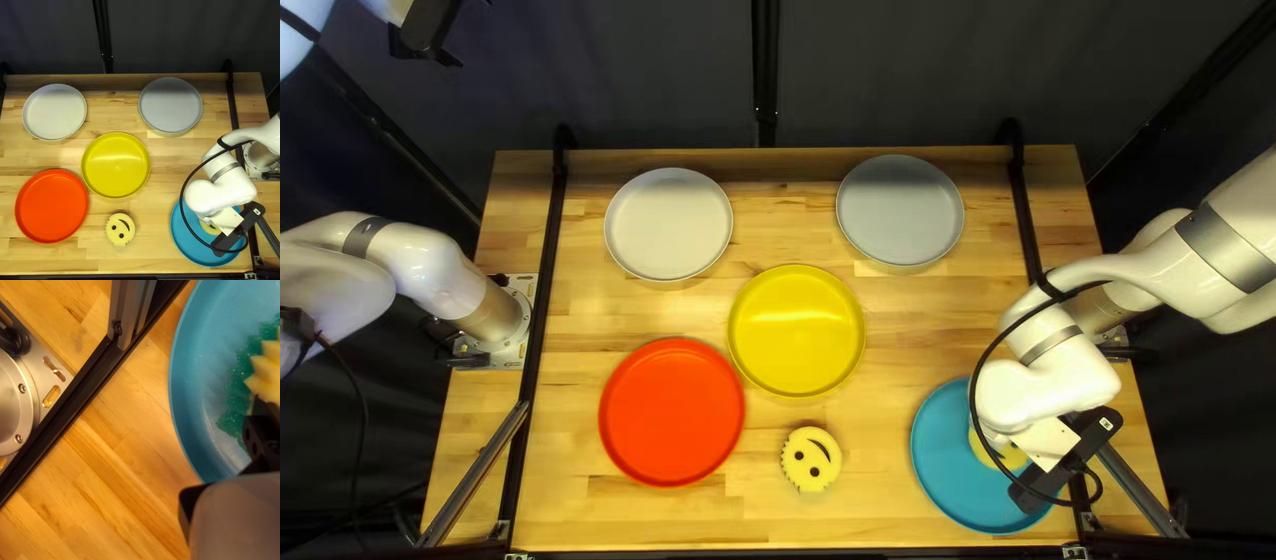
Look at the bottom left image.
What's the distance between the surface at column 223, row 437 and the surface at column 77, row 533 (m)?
About 0.208 m.
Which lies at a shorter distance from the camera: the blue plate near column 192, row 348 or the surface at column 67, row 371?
The blue plate near column 192, row 348 is in front.
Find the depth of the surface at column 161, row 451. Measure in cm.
Roughly 25.7 cm.
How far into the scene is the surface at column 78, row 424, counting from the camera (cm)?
Close to 28.5 cm.
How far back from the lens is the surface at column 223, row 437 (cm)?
About 22.6 cm.
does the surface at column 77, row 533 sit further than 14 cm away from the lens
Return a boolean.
true
